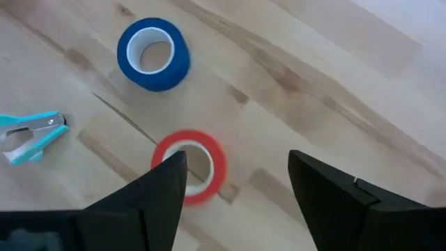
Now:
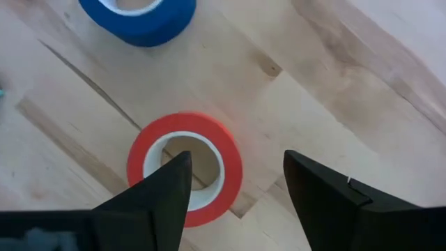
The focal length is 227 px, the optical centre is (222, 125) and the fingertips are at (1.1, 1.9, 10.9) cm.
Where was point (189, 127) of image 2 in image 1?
[189, 138]
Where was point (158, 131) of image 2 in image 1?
[168, 143]
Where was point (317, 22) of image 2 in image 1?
[268, 66]
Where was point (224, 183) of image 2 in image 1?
[213, 176]
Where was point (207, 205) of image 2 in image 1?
[201, 192]
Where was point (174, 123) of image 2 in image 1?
[179, 136]
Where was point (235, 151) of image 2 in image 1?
[222, 153]
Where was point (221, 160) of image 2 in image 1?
[211, 158]
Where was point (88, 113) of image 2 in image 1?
[123, 138]
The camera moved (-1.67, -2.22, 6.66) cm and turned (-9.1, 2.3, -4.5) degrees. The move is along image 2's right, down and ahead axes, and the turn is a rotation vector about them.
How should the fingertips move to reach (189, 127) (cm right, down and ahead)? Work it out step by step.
Match in image 1: (189, 138)
Lens distortion: small
Without the rotation = (189, 138) rotated by (9.1, -2.3, 4.5) degrees = (180, 99)
Parallax in y = 99 - 127 = -28 px
Pixels from centre = 99 - 125 = -26 px
Depth = (focal length · move down - pixels from centre · move ahead) / parallax = (227 · (-2.22) - (-26) · 6.66) / (-28) = (-503.94 - (-173.16)) / (-28) = -330.78 / (-28) = 11.8 cm
Right of the camera = (x - centre x) · depth / focal length = (189 - 222) · 11.8 / 227 = -1.7 cm
Down from the camera = (y - centre y) · depth / focal length = (127 - 125) · 11.8 / 227 = 0.1 cm
From the fingertips = (right, down, depth) - fingertips = (-1.7, 0.1, 11.8) - (1.1, 1.9, 10.9) = (-2.8, -1.8, 0.9) cm
Between the fingers? maybe
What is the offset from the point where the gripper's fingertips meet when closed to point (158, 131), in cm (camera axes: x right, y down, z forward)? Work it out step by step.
Match in image 1: (168, 143)
Lens distortion: small
Without the rotation = (168, 143) rotated by (9.1, -2.3, 4.5) degrees = (158, 102)
Parallax in y = 102 - 131 = -29 px
Pixels from centre = 102 - 125 = -23 px
Depth = (focal length · move down - pixels from centre · move ahead) / parallax = (227 · (-2.22) - (-23) · 6.66) / (-29) = (-503.94 - (-153.18)) / (-29) = -350.76 / (-29) = 12.1 cm
Right of the camera = (x - centre x) · depth / focal length = (158 - 222) · 12.1 / 227 = -3.4 cm
Down from the camera = (y - centre y) · depth / focal length = (131 - 125) · 12.1 / 227 = 0.3 cm
From the fingertips = (right, down, depth) - fingertips = (-3.4, 0.3, 12.1) - (1.1, 1.9, 10.9) = (-4.5, -1.6, 1.2) cm
Between the fingers? no
